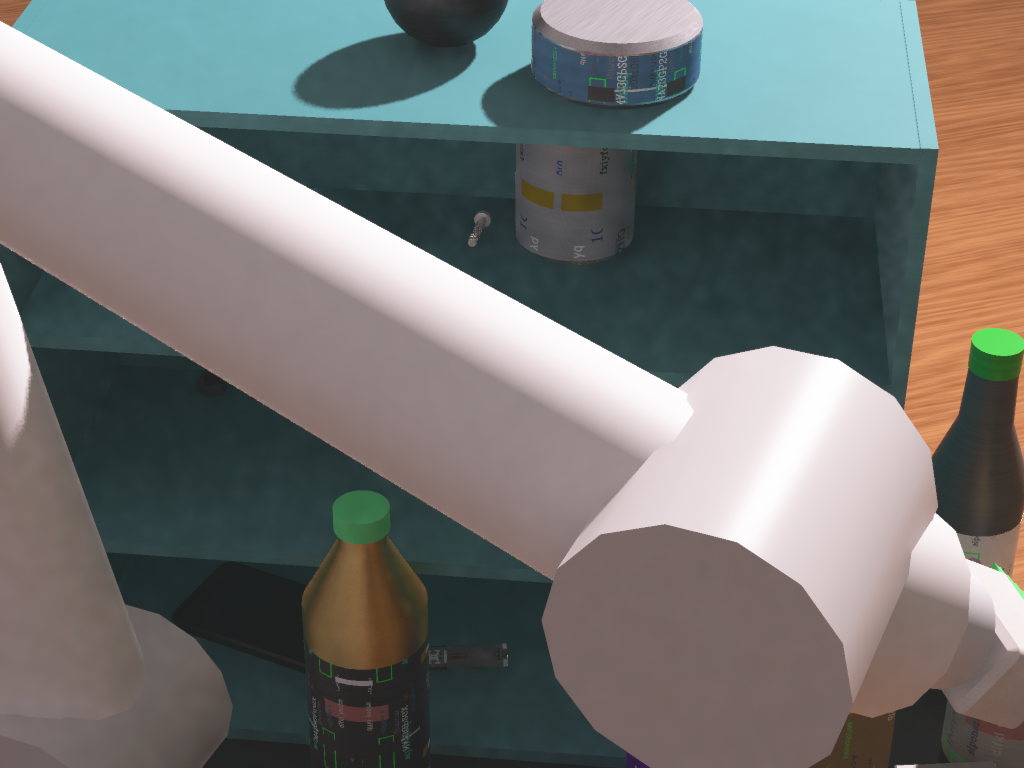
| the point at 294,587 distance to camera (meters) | 1.34 |
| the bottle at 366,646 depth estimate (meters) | 1.10 |
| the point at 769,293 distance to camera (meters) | 1.14 |
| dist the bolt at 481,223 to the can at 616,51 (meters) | 0.21 |
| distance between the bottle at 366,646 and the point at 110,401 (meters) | 0.28 |
